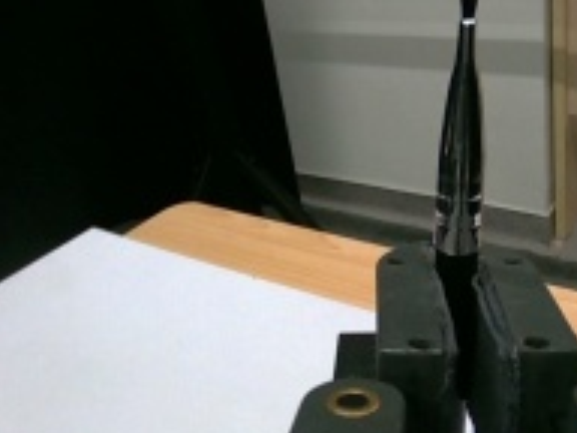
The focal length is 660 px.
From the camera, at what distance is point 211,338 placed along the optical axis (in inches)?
17.27

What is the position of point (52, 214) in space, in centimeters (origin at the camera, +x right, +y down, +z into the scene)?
(-48.4, 0.0, 146.4)

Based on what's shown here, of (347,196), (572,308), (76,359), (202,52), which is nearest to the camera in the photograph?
(572,308)

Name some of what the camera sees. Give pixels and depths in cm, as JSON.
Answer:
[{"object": "thin brush", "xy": [458, 136], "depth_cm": 9.5}]

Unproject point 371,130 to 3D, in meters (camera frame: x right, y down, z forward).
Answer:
(0.212, -0.213, 1.642)

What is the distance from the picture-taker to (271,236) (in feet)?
1.91

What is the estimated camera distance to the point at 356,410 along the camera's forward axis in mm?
69

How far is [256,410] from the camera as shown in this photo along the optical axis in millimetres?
371

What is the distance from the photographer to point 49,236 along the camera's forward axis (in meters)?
1.47

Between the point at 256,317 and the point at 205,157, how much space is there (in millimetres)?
1261

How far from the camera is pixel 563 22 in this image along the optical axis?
4.165 feet

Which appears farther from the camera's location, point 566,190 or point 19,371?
point 566,190

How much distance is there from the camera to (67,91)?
1.44 meters

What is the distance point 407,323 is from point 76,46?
1.47m

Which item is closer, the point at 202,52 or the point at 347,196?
the point at 202,52

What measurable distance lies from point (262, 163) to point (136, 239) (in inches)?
41.84

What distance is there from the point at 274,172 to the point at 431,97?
43.8cm

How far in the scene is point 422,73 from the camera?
1.49 metres
